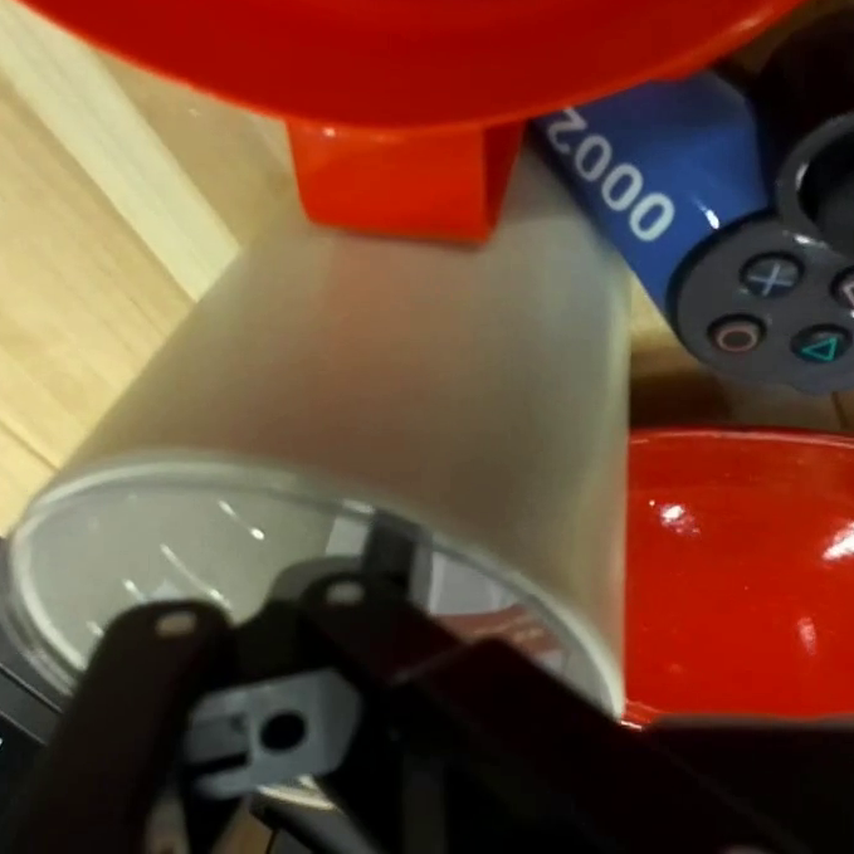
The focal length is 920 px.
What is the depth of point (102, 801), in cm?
8.0
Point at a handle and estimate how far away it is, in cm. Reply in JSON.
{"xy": [403, 180], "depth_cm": 14.2}
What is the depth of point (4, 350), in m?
0.299
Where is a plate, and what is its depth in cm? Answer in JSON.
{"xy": [762, 601], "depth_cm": 30.7}
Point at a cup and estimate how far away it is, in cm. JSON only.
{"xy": [411, 364], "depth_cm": 13.3}
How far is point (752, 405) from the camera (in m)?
0.252
